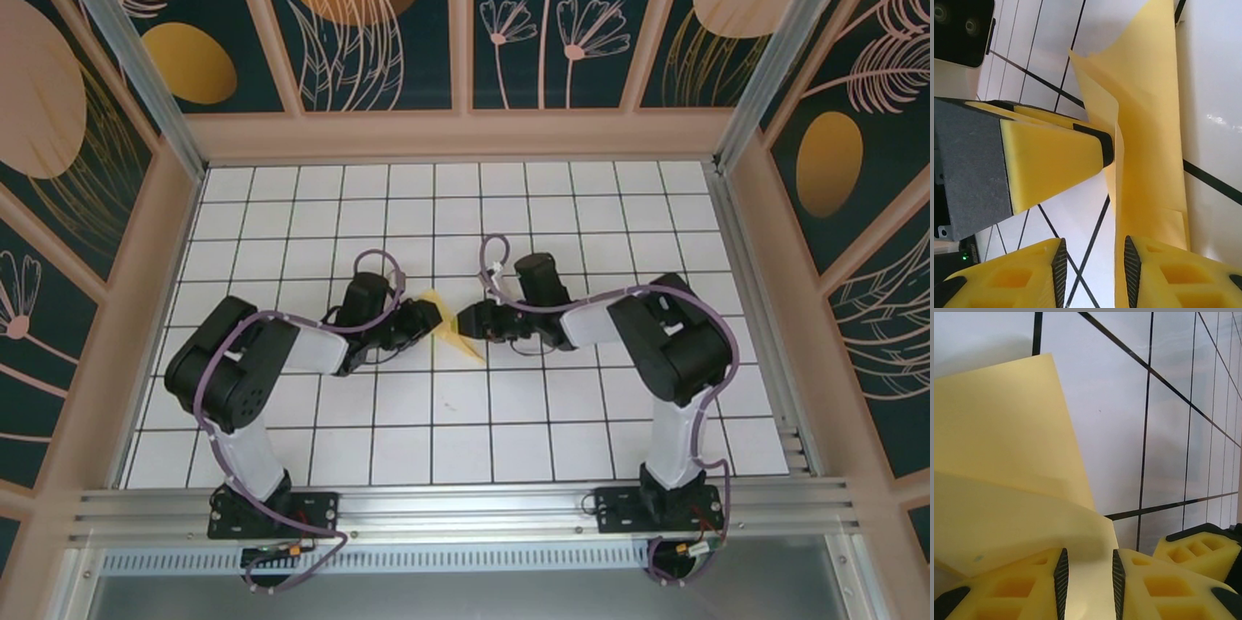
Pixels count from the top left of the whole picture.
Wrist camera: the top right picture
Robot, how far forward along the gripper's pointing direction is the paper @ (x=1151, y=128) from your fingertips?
4.6 cm

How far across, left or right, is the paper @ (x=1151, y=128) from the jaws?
2.7 cm right

